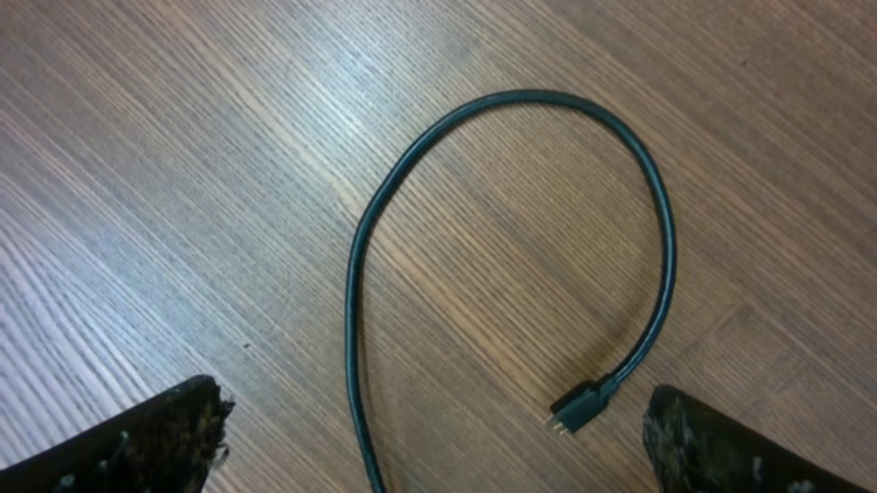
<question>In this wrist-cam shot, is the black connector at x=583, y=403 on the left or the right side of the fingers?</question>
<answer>right</answer>
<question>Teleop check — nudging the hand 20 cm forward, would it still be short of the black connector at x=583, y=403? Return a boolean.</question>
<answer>false</answer>
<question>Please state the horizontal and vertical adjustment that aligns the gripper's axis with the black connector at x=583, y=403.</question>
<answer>6.2 cm right and 7.1 cm down</answer>
